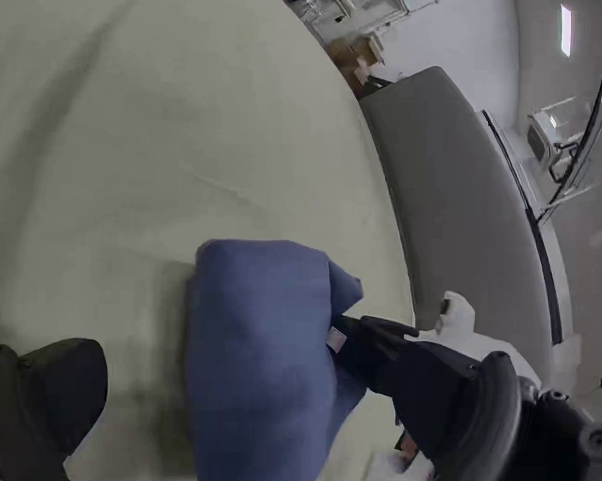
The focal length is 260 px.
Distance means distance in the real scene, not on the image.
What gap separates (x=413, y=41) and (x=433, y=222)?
686.6 centimetres

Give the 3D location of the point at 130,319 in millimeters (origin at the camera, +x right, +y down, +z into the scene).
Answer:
(-87, 44, 114)

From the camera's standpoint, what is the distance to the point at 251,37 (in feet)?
1.16

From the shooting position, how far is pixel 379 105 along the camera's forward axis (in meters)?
1.20

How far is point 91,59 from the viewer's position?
0.368 ft

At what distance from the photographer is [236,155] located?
23.4 centimetres

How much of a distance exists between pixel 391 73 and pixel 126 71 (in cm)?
786.8

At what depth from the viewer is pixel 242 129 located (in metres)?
0.26

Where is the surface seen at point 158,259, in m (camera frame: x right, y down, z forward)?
(-0.083, 0.013, 0.137)

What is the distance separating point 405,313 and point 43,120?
834 mm

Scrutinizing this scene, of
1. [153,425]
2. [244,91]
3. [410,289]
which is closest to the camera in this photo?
[153,425]

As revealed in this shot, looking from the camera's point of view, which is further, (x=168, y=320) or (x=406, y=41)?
(x=406, y=41)

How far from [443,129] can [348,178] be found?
767 millimetres

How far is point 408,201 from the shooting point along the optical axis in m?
1.01

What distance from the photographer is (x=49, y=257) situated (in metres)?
0.08

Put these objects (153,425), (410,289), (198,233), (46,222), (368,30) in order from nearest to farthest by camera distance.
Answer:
(46,222)
(153,425)
(198,233)
(410,289)
(368,30)

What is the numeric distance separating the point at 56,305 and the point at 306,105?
0.50 meters

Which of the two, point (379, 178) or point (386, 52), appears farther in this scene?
point (386, 52)

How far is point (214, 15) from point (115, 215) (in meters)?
0.35

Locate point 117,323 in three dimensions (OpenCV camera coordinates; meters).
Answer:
(-0.091, 0.045, 0.107)

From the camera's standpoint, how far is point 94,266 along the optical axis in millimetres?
103

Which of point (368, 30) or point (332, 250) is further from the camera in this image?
point (368, 30)

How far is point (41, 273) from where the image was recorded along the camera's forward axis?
0.254 ft
